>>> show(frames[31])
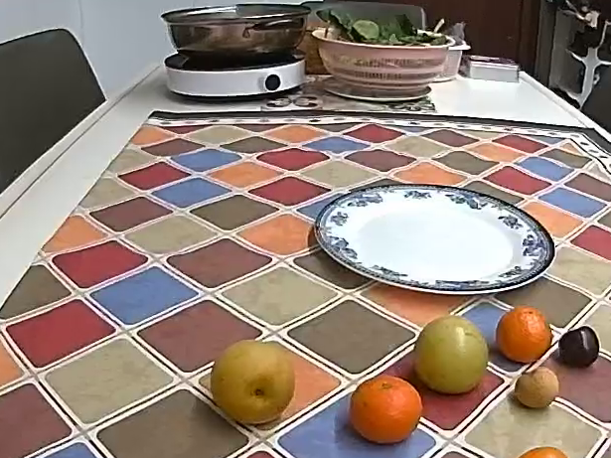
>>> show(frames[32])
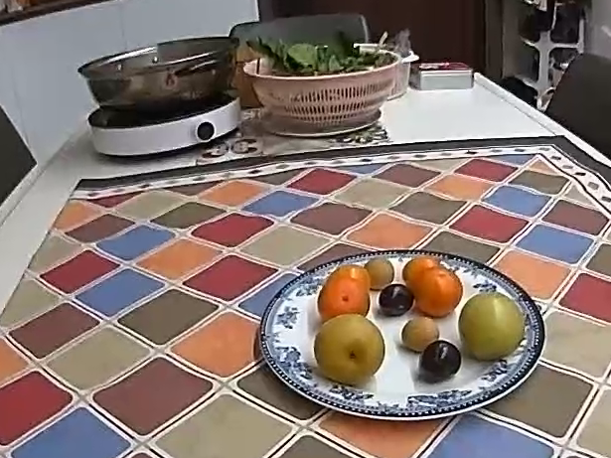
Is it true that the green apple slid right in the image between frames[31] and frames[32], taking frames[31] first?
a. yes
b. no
b. no
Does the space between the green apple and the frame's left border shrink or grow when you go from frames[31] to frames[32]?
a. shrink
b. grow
a. shrink
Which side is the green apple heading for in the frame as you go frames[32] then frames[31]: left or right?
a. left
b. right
b. right
